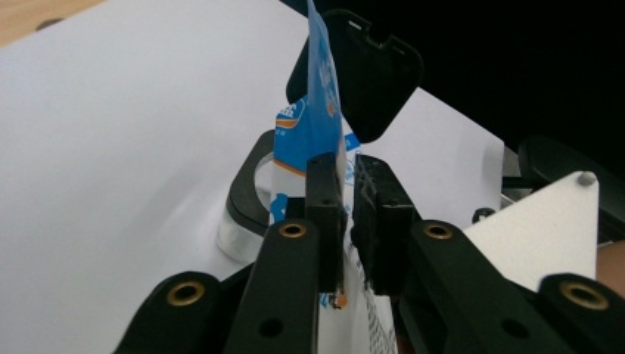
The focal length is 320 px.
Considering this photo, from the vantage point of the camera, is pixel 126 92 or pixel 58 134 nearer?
pixel 58 134

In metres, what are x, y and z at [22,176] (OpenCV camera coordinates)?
(-0.206, -0.001, 0.225)

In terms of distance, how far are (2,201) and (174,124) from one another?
0.426ft

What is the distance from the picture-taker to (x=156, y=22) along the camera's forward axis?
347mm

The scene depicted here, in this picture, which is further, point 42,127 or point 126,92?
point 126,92

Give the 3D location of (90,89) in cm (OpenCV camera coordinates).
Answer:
(-19.5, -7.7, 27.9)

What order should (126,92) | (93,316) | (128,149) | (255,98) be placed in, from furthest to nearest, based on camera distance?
(255,98)
(126,92)
(128,149)
(93,316)

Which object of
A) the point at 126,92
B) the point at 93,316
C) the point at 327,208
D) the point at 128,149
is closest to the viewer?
the point at 327,208

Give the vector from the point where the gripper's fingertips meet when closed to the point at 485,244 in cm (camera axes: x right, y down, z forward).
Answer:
(5.9, 2.5, 1.5)

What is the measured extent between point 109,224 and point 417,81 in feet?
0.763

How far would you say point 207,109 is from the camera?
0.311 meters

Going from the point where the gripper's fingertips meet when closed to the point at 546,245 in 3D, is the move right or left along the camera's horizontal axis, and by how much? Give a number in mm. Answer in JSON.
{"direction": "right", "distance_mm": 80}

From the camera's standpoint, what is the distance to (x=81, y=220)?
0.736 ft

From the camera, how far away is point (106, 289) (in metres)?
0.208

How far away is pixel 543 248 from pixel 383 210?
3.36 inches

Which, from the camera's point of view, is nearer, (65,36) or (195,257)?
(195,257)

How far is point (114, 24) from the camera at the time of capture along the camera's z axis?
0.325 meters

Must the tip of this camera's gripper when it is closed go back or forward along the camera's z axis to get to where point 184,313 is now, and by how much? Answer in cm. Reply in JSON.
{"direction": "back", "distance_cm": 5.8}

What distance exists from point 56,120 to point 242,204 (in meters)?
0.189

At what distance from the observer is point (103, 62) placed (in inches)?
11.71

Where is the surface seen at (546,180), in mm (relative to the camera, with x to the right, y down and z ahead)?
(252, 4, 343)

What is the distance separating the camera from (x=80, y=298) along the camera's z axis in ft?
0.660

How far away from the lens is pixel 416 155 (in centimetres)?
38.4

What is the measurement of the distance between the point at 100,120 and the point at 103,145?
0.026 metres

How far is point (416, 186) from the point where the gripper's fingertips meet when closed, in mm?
267

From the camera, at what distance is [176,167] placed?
0.269 metres

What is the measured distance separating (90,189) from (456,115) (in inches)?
17.40
